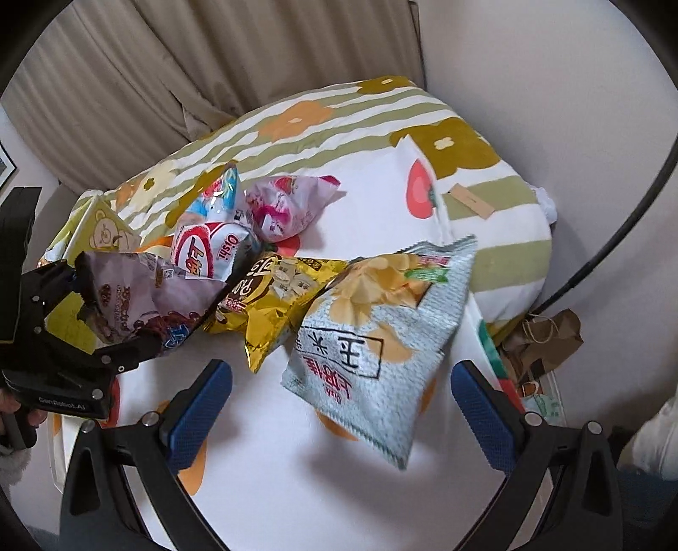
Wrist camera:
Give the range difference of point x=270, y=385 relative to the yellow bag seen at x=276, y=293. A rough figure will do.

roughly 3 cm

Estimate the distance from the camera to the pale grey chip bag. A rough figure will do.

roughly 11 cm

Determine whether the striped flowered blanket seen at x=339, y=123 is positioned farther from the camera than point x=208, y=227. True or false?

true

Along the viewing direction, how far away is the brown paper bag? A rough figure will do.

roughly 50 cm

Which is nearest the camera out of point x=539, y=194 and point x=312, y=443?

point x=312, y=443

